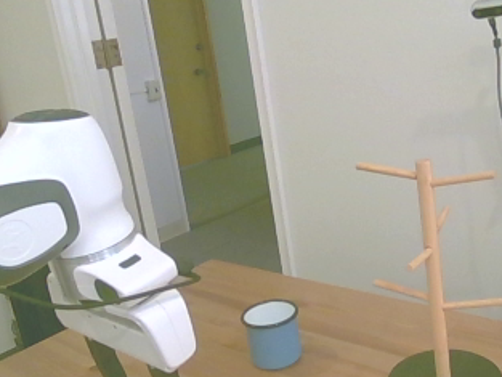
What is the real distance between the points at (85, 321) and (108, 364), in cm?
6.7
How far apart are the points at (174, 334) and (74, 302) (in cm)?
15.0
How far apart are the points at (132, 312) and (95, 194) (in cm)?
11.3
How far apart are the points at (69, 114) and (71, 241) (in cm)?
11.4
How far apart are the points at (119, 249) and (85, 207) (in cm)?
5.5
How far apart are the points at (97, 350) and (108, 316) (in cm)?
8.6
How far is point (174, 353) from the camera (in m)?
0.603
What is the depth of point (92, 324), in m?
0.673
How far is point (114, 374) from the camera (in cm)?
72.2
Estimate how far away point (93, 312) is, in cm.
66.1
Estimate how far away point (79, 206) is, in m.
0.572
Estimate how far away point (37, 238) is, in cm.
53.2
